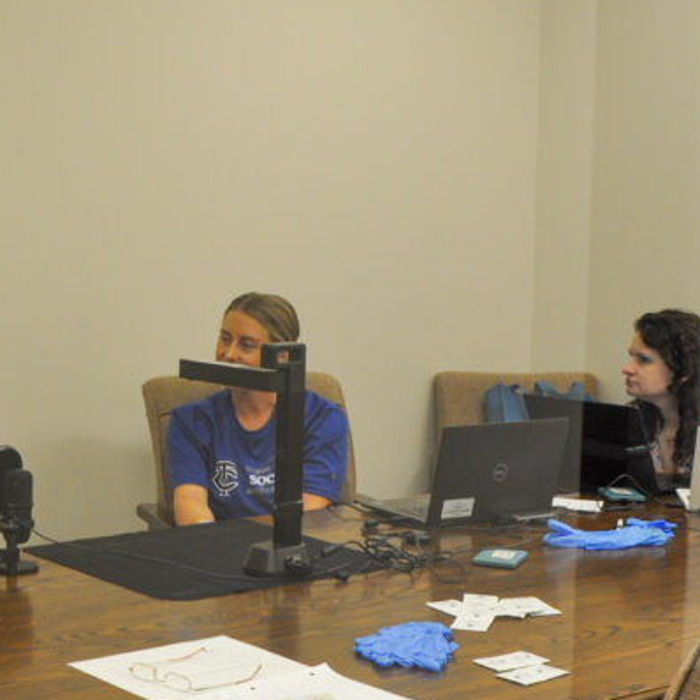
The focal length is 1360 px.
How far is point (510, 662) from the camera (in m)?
1.852
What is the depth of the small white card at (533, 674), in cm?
179.7
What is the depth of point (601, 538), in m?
2.594
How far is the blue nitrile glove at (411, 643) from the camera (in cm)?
187.9
